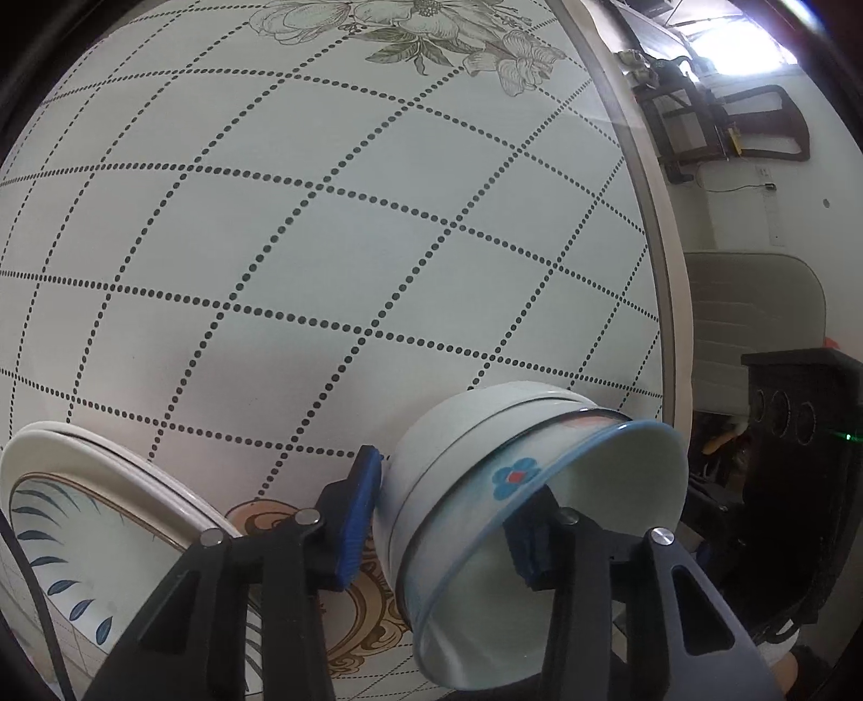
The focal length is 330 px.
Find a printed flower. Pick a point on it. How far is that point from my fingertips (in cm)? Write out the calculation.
Where the fingertips would meet: pixel (432, 453), depth ~ 13.1 cm
Printed flower: pixel (507, 480), depth ~ 7.3 cm
Forward = object depth - fingertip depth = 7.3 - 13.1 = -5.8 cm
Right of the fingertips ~ 1.8 cm
Down from the fingertips ~ -0.8 cm
Straight-line distance = sqrt(forward**2 + right**2 + down**2) = sqrt((-5.8)**2 + 1.8**2 + (-0.8)**2) = 6.1 cm
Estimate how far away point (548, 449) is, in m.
0.076
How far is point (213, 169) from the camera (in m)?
0.096
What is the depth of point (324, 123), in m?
0.108
